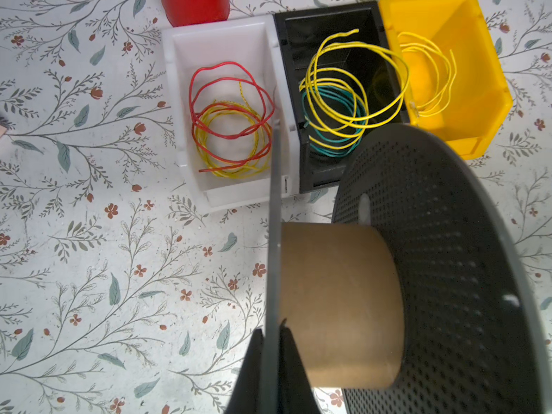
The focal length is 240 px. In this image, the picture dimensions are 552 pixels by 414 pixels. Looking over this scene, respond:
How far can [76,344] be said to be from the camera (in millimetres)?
270

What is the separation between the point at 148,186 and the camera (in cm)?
30.0

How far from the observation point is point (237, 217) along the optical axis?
0.997 ft

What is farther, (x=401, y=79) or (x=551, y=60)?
(x=551, y=60)

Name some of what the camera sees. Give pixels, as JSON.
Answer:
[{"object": "black perforated plastic spool", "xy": [445, 269]}]

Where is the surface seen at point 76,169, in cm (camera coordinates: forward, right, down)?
(29.5, -25.4, -4.5)

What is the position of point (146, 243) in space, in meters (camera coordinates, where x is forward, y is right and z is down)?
(0.291, -0.161, 0.042)

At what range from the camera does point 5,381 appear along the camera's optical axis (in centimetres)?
25.9

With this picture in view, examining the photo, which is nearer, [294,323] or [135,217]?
[294,323]

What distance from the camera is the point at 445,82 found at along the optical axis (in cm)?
32.5

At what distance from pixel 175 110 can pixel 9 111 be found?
25.2 cm

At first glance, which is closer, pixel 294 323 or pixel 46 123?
pixel 294 323

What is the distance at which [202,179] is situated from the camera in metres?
0.262

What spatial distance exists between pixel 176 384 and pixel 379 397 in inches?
9.72

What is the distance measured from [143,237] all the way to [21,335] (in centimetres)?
16.6

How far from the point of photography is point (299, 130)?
0.239 m

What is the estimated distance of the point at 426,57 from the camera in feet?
1.107

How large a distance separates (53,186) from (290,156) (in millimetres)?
297
